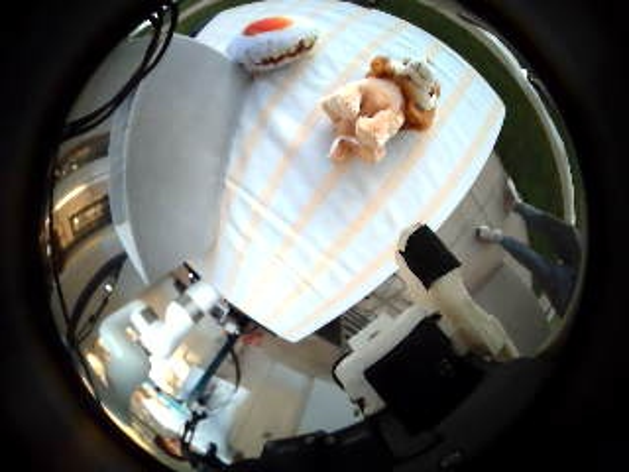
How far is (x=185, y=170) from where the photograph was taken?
148mm

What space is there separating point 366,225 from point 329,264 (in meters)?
0.086

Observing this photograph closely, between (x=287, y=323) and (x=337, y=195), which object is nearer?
(x=337, y=195)

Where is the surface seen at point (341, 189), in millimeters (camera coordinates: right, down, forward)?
(34, -55, 189)

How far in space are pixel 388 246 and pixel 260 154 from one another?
8.95 inches

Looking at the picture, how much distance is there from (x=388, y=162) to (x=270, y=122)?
0.166 m

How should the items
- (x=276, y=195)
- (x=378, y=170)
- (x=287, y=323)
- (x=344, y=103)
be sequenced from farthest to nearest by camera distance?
(x=287, y=323)
(x=276, y=195)
(x=378, y=170)
(x=344, y=103)

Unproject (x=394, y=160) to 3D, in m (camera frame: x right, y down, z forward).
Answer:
(0.097, -0.088, 0.158)

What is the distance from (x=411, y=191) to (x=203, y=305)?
55.0cm

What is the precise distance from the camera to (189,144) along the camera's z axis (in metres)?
0.133

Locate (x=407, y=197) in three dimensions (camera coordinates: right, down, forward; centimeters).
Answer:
(12.0, -4.4, 17.0)

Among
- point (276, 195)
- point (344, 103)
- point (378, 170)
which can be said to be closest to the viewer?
point (344, 103)

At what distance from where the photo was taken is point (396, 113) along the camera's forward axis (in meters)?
0.097

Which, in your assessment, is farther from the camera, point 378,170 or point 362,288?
point 362,288

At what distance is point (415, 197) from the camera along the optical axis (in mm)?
168

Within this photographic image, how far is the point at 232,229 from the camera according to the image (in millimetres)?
257

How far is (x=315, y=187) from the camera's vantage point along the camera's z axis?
0.195 metres

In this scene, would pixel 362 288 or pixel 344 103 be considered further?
pixel 362 288

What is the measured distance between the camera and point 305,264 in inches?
9.69

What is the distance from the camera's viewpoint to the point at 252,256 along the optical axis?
0.270 m

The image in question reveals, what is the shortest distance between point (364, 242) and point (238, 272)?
0.265 metres

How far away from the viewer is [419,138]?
13.9 centimetres

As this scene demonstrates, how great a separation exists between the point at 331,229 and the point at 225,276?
0.939 feet
